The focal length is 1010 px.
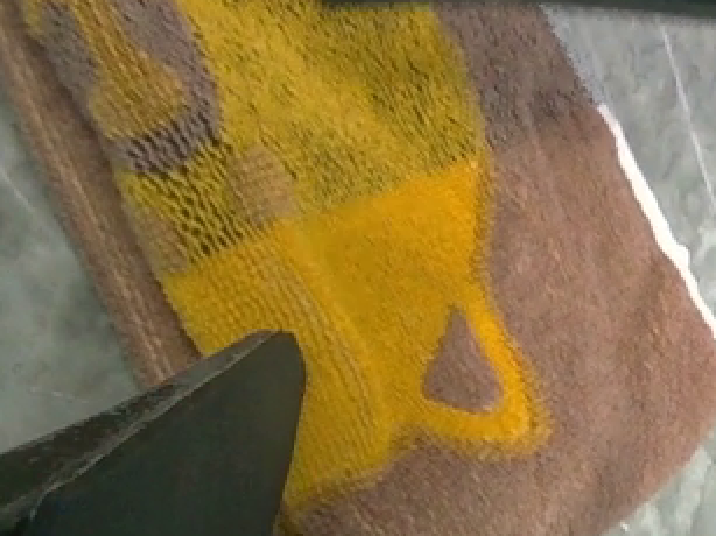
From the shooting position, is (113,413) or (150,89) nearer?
(113,413)

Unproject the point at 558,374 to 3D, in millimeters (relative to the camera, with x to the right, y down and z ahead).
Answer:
(41, 22, 202)

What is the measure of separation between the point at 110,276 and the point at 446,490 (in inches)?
2.50

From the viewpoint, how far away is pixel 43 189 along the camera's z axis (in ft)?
0.563

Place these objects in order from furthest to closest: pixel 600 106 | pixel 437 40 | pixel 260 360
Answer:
pixel 600 106 → pixel 437 40 → pixel 260 360

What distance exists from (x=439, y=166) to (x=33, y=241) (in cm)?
7.4

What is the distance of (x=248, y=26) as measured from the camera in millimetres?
180

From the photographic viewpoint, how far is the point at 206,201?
0.544 ft

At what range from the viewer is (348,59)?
19.4cm

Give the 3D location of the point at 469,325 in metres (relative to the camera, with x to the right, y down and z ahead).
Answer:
(0.022, 0.011, 0.190)

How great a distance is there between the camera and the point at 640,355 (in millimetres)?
223

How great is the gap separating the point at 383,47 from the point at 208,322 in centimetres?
6.8

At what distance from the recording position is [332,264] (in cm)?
17.5

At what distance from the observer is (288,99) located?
179 mm

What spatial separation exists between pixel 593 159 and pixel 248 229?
0.098 metres

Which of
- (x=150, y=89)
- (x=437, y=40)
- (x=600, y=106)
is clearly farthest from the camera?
(x=600, y=106)

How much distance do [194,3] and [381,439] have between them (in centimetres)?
7.8

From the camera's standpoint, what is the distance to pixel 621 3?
0.555ft

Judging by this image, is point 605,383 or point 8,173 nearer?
point 8,173

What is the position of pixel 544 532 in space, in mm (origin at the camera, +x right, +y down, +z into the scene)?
(36, 50, 189)

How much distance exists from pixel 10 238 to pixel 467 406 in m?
0.078

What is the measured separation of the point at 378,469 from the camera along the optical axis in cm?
16.5

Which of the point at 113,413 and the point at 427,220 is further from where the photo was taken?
the point at 427,220
